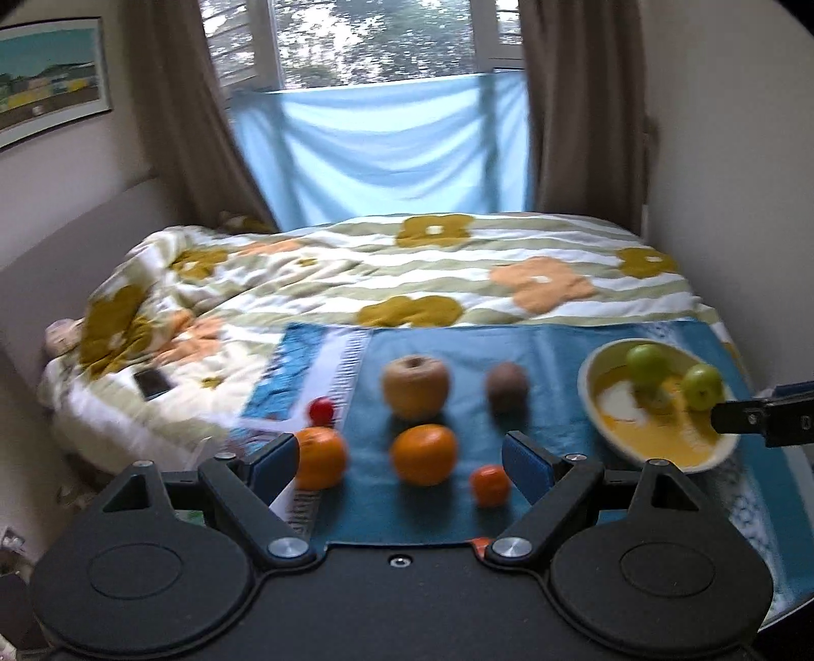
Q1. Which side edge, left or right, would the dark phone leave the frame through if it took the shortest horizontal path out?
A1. left

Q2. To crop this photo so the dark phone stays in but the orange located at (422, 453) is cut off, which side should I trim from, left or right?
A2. right

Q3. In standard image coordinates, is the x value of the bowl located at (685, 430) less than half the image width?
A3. no

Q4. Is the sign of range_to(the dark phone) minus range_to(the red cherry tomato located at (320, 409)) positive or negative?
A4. positive

